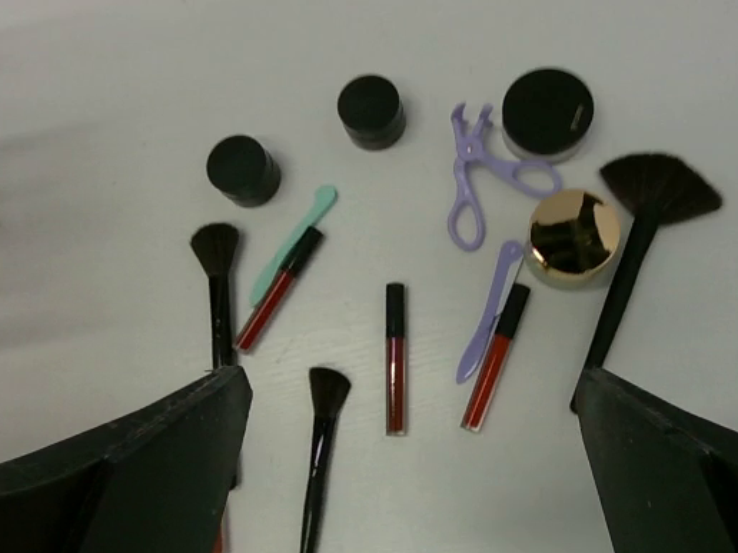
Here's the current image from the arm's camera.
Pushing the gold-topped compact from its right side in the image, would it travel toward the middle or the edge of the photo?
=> the middle
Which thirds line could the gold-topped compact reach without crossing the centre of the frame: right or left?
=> right
